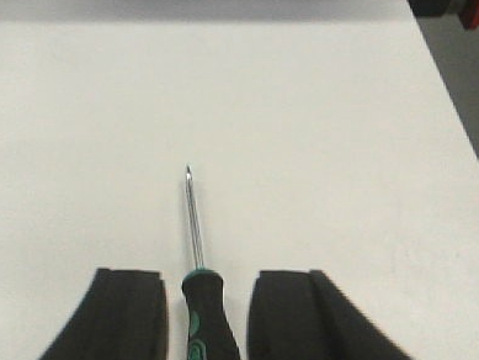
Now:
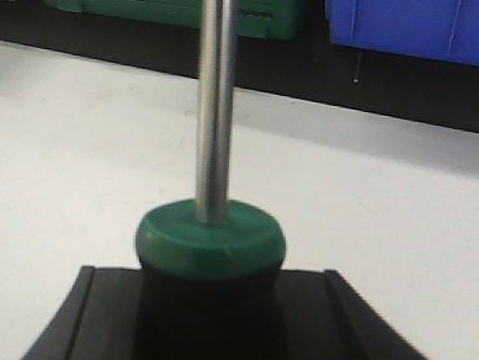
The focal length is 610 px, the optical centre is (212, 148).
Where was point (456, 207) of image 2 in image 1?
[148, 47]
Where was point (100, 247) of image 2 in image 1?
out of view
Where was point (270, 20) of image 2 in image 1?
out of view
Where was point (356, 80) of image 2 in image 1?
out of view
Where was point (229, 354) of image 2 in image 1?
out of view
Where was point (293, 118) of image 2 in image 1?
out of view
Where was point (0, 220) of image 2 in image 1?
out of view
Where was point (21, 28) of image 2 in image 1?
out of view
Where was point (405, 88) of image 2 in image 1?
out of view
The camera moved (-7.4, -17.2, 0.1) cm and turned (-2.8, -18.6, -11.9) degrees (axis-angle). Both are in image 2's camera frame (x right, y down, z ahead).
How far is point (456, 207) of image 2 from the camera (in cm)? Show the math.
Match in image 1: (148, 47)
Lens distortion: small
Without the rotation = (148, 47) rotated by (2.8, 18.6, 11.9) degrees = (374, 23)
Shift in y = 23 - 207 = -184 px
Pixels from centre = 23 - 148 = -125 px
Depth = (focal length * move down - pixels from centre * move ahead) / shift = (610 * (-17.2) - (-125) * 0.1) / (-184) = (-10492 - (-12.5)) / (-184) = -10479.5 / (-184) = 57.0 cm
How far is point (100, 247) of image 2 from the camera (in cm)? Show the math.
Match in image 1: out of view, so can't triangulate
Depth by eye ≈ 57.7 cm
